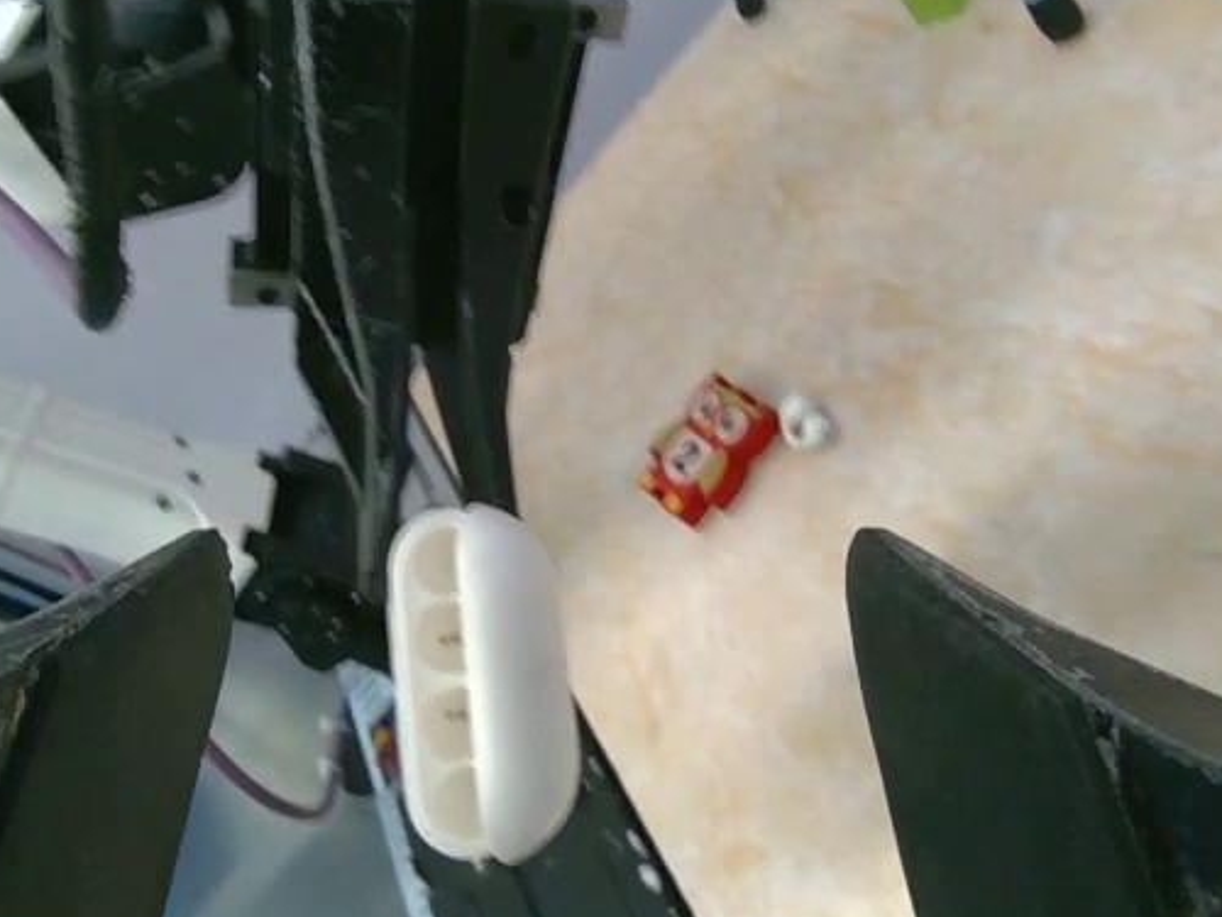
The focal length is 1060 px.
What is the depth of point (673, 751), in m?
0.464
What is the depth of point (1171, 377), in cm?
39.0
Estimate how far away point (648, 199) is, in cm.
69.5
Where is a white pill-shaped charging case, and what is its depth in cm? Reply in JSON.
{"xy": [485, 700], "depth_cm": 19.3}
